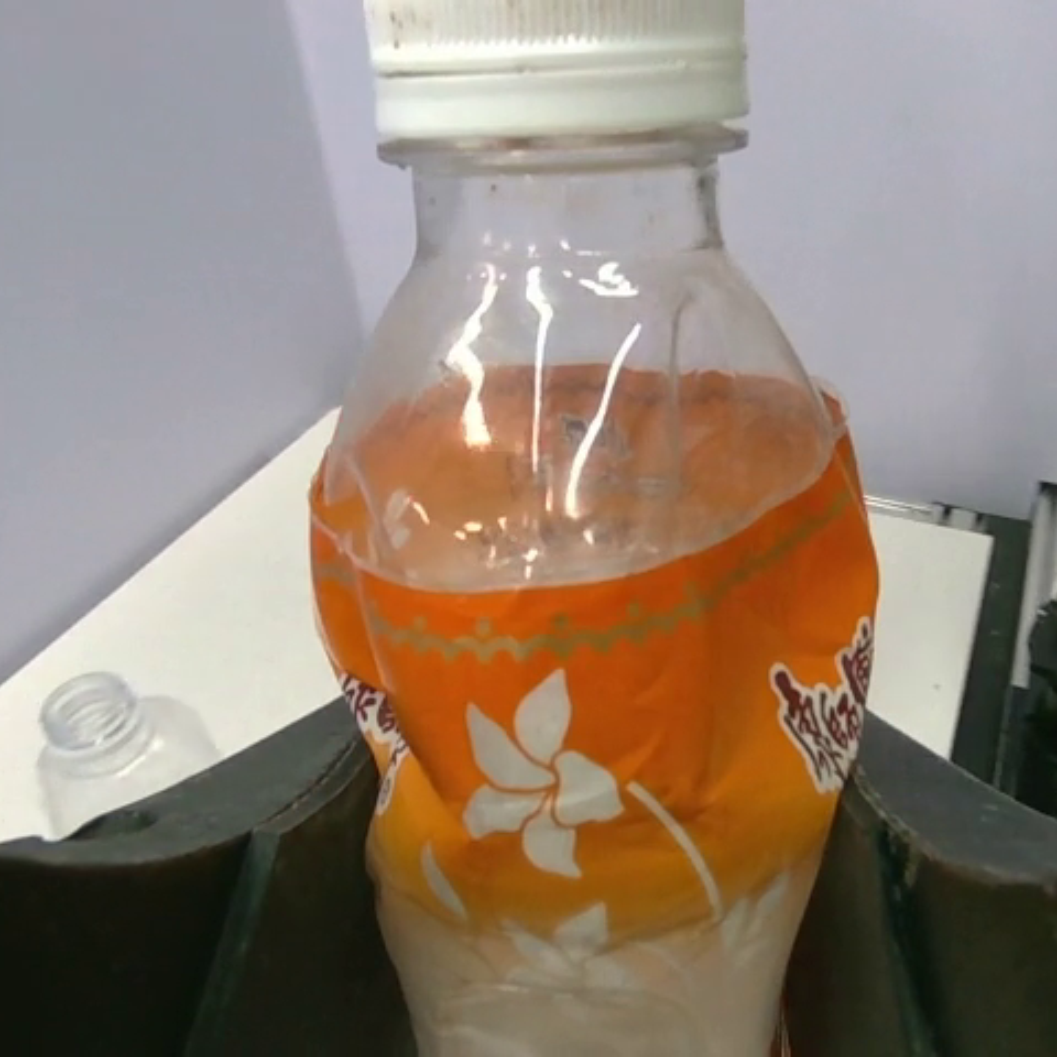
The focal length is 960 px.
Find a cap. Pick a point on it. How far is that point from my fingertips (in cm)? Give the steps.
Where the fingertips would meet: pixel (618, 649), depth ≈ 14.9 cm
Cap: pixel (496, 67), depth ≈ 6.2 cm
Forward = object depth - fingertip depth = 6.2 - 14.9 = -8.7 cm
Right of the fingertips ≈ -0.5 cm
Down from the fingertips ≈ -4.8 cm
Distance = √(forward² + right² + down²) = √((-8.7)² + (-0.5)² + (-4.8)²) = 9.9 cm
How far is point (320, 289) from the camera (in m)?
1.004
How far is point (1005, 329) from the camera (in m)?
0.805
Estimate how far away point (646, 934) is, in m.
0.073
